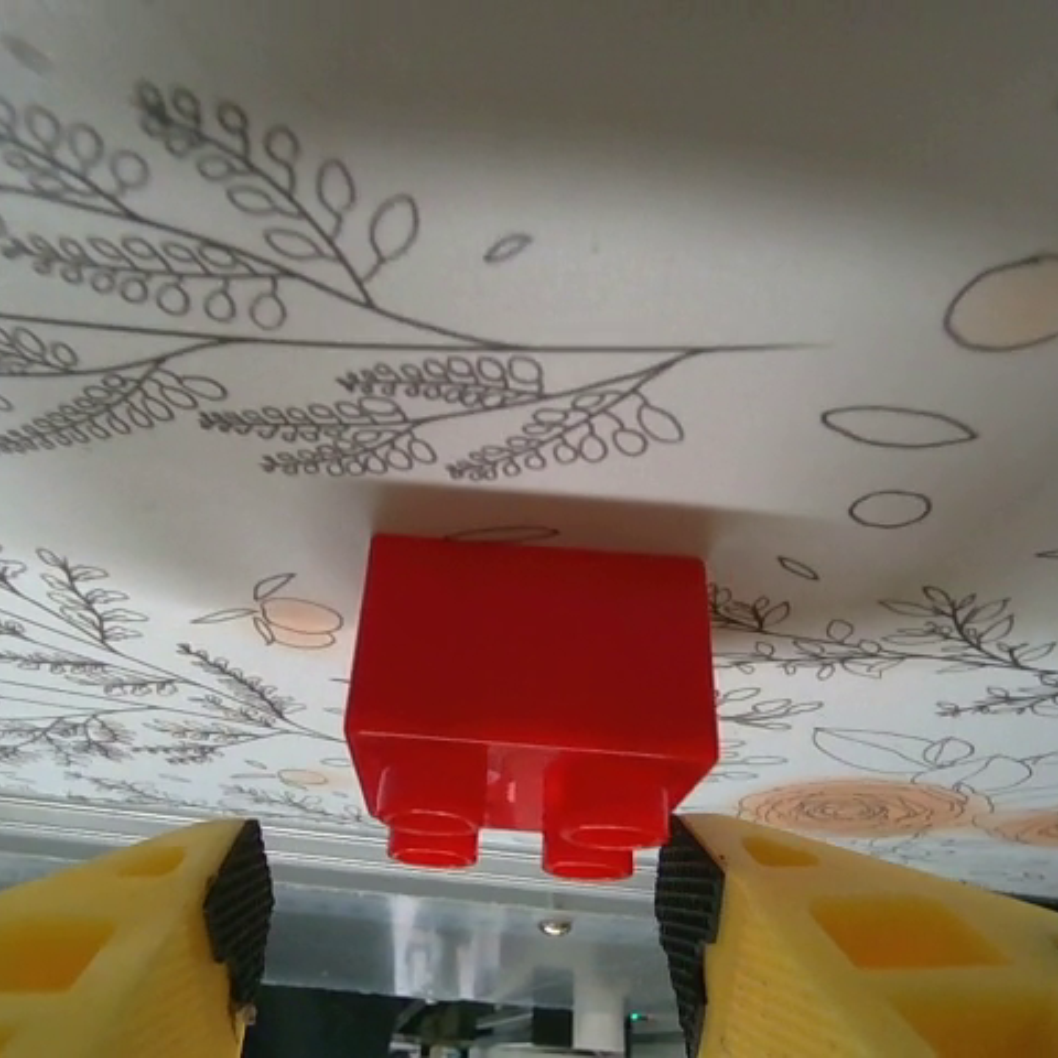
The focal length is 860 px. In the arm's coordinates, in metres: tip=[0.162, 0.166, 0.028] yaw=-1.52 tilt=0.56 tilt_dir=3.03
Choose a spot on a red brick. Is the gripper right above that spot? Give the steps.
Red brick: at (532, 673)
Spot straight below the gripper: (479, 663)
Offset right in the picture ≈ 0.004 m
Offset up in the picture ≈ 0.028 m
Picture right, in the arm's axes = (cos(yaw), sin(yaw)) = (cos(-1.52), sin(-1.52)) = (0.051, -0.999)
Picture up, in the arm's axes = (-sin(yaw), cos(yaw)) = (0.999, 0.051)
Move = offset right × picture right + offset up × picture up = 0.004 × (0.051, -0.999) + 0.028 × (0.999, 0.051) = (0.028, -0.003) m
Target = tip + move = (0.162, 0.166) + (0.028, -0.003) = (0.190, 0.163) m
Length of the move = √(0.028² + (-0.003)²) = 0.028 m
Lined up (within 0.02 m)? 0.028 ≥ 0.02, so no
